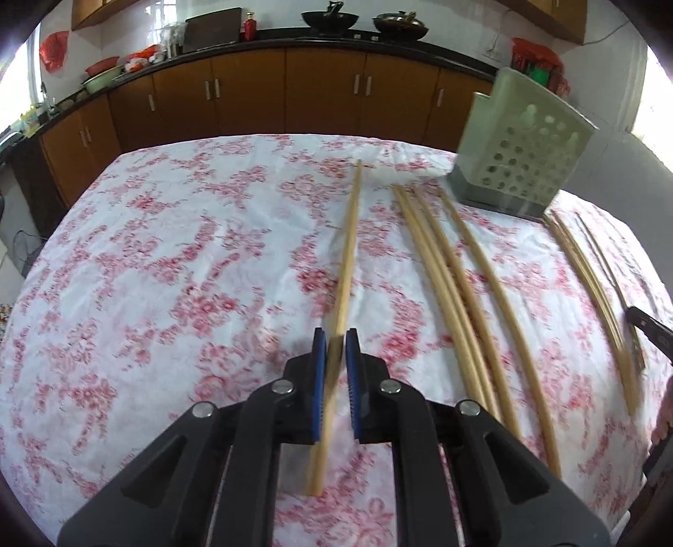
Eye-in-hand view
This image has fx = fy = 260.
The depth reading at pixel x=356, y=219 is 19.3 cm.
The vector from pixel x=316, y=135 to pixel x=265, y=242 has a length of 20.2 cm.
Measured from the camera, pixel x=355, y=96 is 107.6 cm away.
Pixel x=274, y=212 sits 19.3 cm from the camera.
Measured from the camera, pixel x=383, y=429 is 6.1 cm away.
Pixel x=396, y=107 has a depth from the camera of 111.5 cm.
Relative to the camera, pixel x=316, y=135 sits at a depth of 29.8 cm.
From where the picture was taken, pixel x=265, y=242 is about 17.2 cm away.
